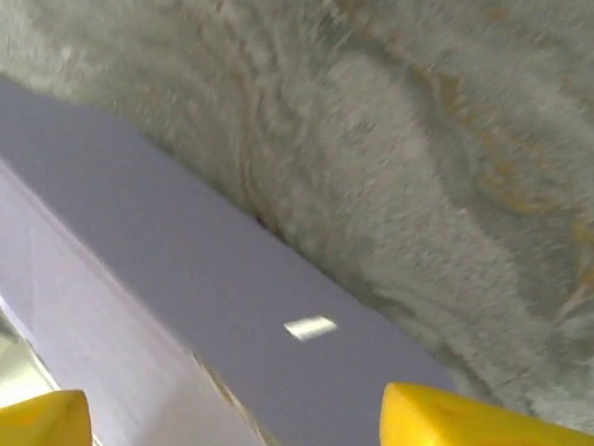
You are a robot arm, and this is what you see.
Q: Does the extended centerline of the gripper come within 13mm of the box near (233, 374)? Return a boolean.
A: false
Q: How far must I push the gripper forward so the fingertips line up with the box near (233, 374), in mm? Answer in a sentence.
A: The box near (233, 374) is 42mm ahead.
